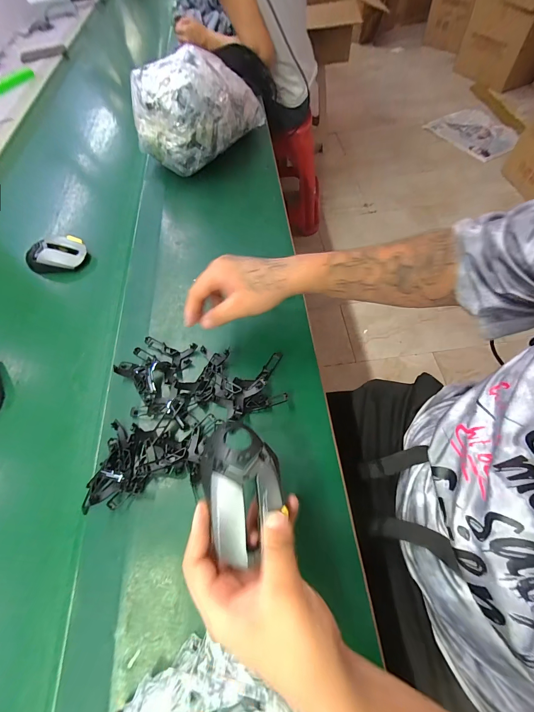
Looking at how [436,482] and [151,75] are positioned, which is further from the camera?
[151,75]

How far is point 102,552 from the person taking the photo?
334 millimetres

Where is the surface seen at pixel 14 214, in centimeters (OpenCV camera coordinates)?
(-120.3, -67.7, 145.4)

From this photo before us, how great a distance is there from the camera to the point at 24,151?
1.323 meters

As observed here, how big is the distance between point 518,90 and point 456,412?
250.5cm

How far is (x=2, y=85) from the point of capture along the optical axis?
2.893 ft

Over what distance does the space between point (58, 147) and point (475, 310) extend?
1.818 m

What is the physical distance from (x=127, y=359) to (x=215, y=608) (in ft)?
1.050

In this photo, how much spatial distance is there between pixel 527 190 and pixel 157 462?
1.996 meters

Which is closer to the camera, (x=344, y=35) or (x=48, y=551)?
(x=48, y=551)

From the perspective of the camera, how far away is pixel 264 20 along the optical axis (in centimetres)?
88.8

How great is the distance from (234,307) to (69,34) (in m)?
1.674

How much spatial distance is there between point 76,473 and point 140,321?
0.225 metres

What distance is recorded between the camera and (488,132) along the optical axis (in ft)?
5.609

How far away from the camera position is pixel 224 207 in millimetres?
642

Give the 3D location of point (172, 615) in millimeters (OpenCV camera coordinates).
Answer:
(-95, 259, 304)

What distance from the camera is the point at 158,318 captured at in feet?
1.586

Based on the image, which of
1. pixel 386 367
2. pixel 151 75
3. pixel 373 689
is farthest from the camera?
pixel 386 367

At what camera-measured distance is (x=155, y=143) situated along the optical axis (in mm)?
608

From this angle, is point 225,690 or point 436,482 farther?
point 436,482

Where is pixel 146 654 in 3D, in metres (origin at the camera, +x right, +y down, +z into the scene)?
(-0.114, 0.284, 0.290)

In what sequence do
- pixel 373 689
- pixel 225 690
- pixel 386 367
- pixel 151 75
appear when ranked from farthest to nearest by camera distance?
pixel 386 367
pixel 151 75
pixel 225 690
pixel 373 689

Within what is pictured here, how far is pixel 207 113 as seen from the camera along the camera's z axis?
0.579m
